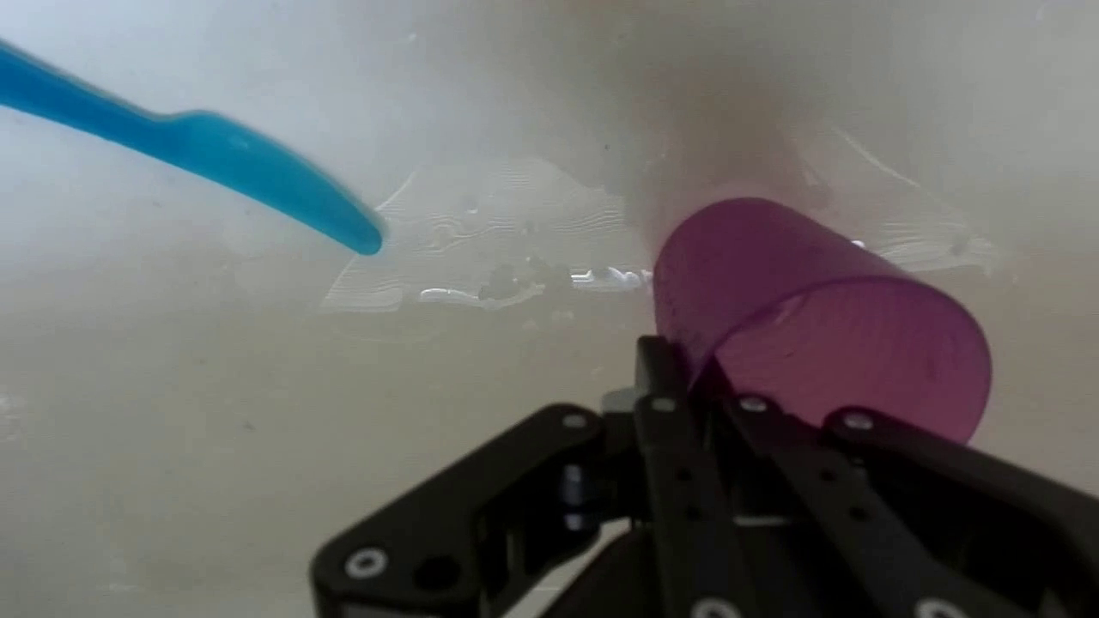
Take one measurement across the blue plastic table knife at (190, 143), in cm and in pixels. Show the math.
True span ≈ 2.2 cm
Edge pixels: (180, 168), (204, 110)
Span in pixels = √((204 - 180)² + (168 - 110)²) = 63 px
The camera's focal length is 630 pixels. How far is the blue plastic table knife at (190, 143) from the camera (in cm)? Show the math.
Distance = focal length · true span / span in pixels = 630 · 2.2 / 63 = 22.0 cm
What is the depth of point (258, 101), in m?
0.210
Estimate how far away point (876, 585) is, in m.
0.073
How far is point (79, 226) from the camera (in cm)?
23.4
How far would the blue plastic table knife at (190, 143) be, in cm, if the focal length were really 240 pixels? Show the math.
Distance = focal length · true span / span in pixels = 240 · 2.2 / 63 = 8.4 cm
